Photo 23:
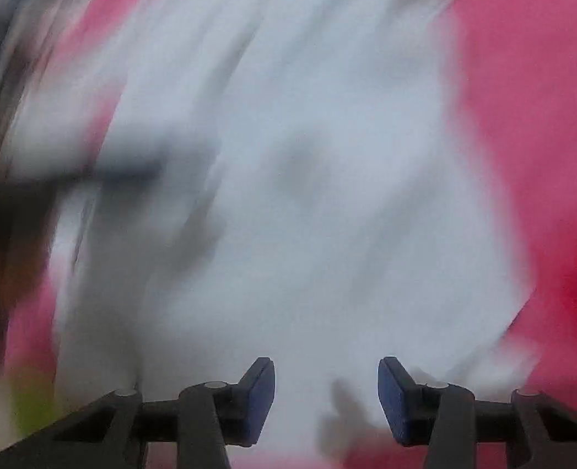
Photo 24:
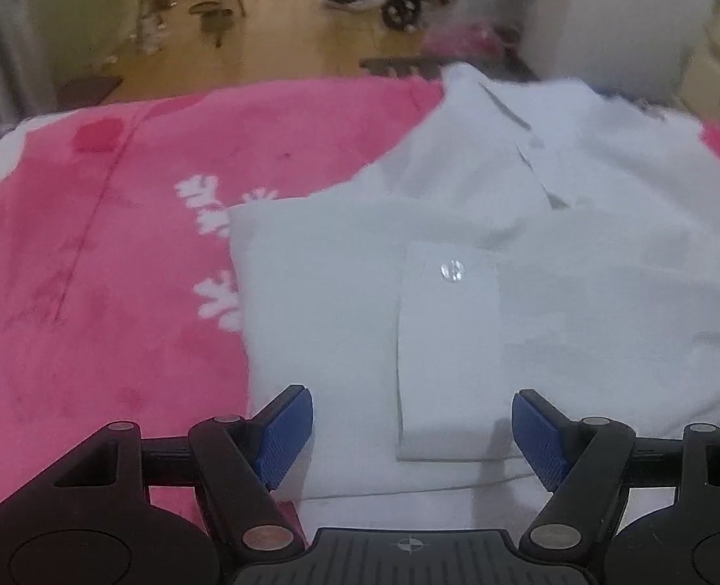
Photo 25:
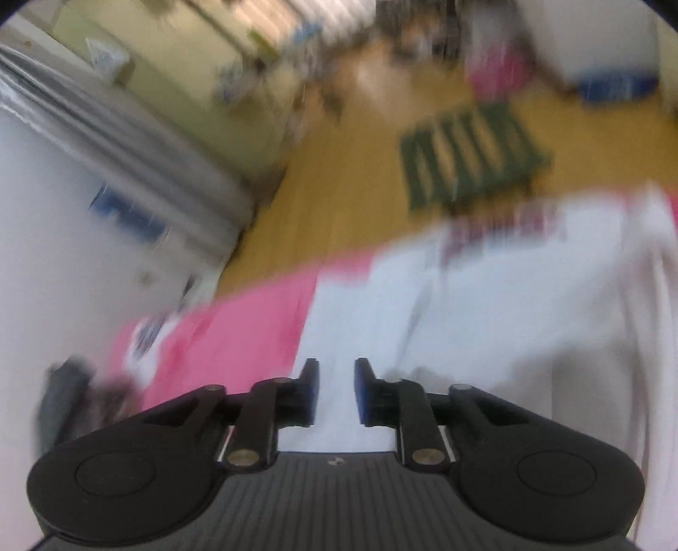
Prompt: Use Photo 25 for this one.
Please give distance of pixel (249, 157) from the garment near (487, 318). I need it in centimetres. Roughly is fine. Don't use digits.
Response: one hundred sixty-one centimetres

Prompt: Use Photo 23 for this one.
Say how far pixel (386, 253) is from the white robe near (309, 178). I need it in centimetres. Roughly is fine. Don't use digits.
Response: eight centimetres

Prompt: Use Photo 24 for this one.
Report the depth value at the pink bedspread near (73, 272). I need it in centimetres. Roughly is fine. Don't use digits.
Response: twenty-four centimetres

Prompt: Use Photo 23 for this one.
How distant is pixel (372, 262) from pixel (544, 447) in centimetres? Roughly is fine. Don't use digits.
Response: nineteen centimetres

